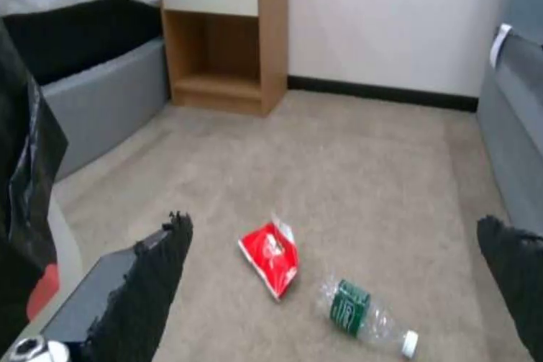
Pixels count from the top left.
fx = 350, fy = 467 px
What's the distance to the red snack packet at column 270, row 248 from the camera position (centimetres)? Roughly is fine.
71 centimetres

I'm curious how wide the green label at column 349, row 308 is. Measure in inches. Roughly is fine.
2 inches

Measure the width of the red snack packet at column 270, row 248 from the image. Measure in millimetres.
87 millimetres

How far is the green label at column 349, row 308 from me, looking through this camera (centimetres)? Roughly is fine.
59 centimetres

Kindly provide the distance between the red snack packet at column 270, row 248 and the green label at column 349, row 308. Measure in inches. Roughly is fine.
8 inches

